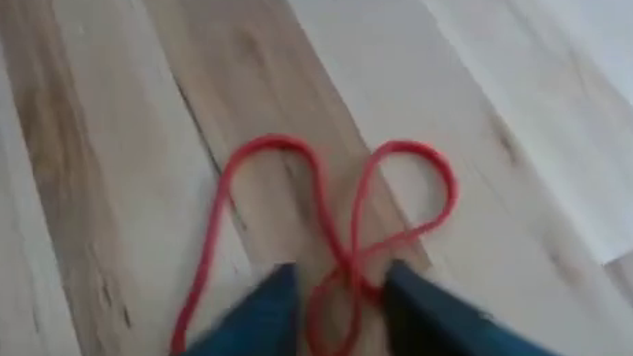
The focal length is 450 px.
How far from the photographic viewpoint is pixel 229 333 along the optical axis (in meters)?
0.066

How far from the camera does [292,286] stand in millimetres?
87

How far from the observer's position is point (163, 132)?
122mm

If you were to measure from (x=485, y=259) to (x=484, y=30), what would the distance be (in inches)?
3.07

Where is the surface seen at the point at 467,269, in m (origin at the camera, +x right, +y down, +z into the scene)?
(0.039, 0.024, 0.115)

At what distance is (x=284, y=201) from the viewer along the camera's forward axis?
117 mm

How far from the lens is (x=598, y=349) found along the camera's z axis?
0.362 ft

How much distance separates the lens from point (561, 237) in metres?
0.122

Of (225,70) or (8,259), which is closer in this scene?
(8,259)

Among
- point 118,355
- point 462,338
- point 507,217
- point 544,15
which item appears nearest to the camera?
point 462,338

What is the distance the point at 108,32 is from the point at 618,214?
0.158 meters

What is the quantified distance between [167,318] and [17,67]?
85 millimetres

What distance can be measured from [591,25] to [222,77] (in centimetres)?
12.6

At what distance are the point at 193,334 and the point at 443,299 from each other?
0.057 m

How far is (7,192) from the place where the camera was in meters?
0.110

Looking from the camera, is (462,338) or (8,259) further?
(8,259)

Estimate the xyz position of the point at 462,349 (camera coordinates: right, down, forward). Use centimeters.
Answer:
(2.1, 2.5, 6.3)

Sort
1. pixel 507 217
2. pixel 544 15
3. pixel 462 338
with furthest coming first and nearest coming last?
pixel 544 15
pixel 507 217
pixel 462 338

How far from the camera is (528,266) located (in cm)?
11.8

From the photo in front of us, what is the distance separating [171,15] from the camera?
0.456 ft

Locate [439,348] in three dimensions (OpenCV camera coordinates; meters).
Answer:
(0.019, 0.027, 0.069)

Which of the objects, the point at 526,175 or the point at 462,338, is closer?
the point at 462,338

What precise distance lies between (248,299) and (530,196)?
3.46 inches
